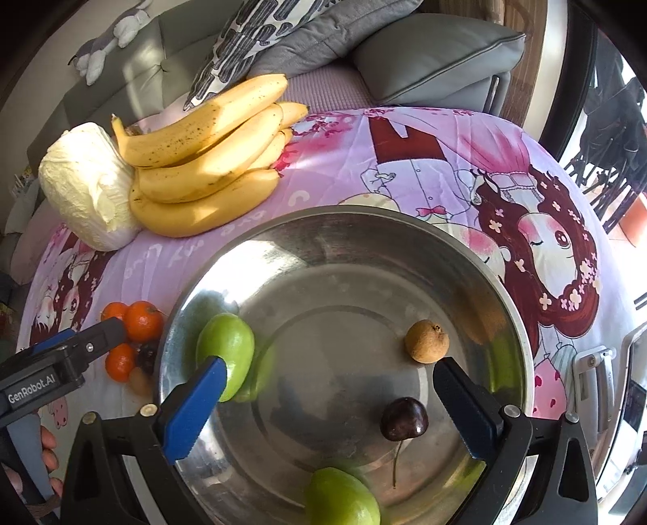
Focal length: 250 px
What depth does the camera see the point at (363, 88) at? 0.337 m
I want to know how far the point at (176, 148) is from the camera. 0.168 m
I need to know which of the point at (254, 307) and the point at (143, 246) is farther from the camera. the point at (143, 246)
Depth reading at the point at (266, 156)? 0.223 m
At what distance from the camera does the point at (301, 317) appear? 0.169 m
